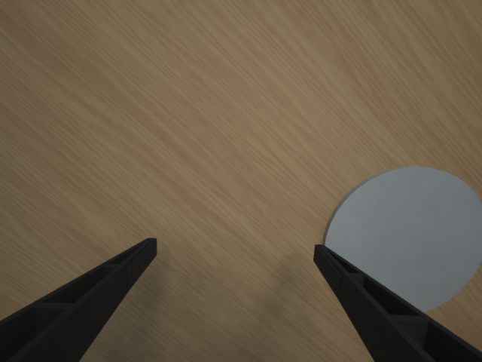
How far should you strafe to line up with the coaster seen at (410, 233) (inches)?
Approximately 4.3 in right.
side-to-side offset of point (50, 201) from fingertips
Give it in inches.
Estimate: 4.6 in left.
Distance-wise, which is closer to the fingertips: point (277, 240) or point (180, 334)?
Should be point (277, 240).
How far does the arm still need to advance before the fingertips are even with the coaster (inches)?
It's 0.9 in.
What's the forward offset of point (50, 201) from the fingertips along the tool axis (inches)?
1.0 in ahead.
